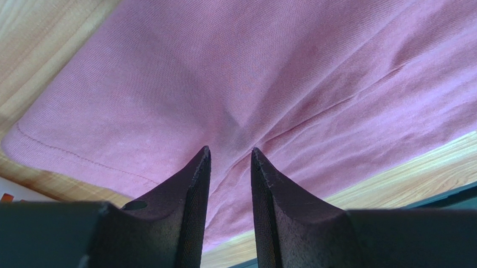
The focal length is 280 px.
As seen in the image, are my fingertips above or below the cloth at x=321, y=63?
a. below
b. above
a. below
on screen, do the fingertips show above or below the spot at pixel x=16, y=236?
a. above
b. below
a. above
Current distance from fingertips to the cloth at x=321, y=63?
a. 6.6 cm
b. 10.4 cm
a. 6.6 cm
